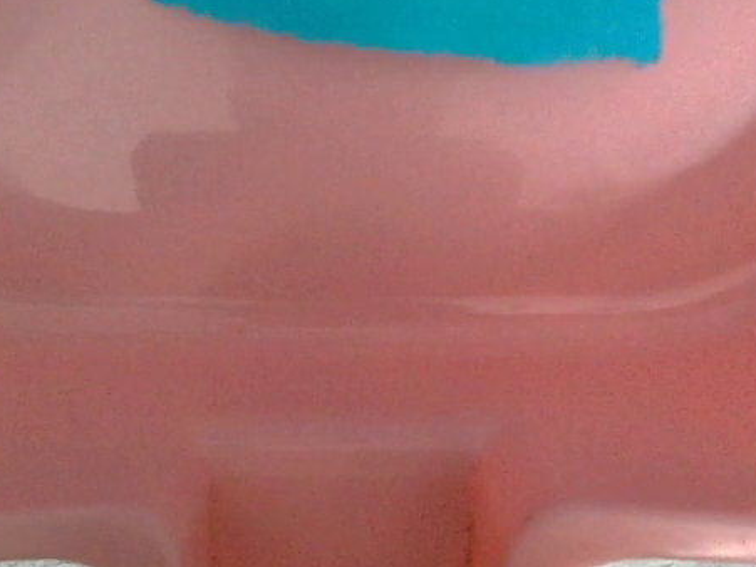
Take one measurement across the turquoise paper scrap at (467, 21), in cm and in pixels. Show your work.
True size: about 4.6 cm
Edges: (217, 21), (661, 21)
Size in pixels = 661 - 217 = 444 px
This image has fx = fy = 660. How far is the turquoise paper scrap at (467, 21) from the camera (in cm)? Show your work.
Distance = focal length * true size / size in pixels = 660 * 4.6 / 444 = 6.8 cm
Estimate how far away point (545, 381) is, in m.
0.061
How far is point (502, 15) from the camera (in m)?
0.066
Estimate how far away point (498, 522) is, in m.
0.049
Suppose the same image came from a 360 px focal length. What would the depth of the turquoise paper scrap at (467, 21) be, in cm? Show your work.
Distance = focal length * true size / size in pixels = 360 * 4.6 / 444 = 3.7 cm
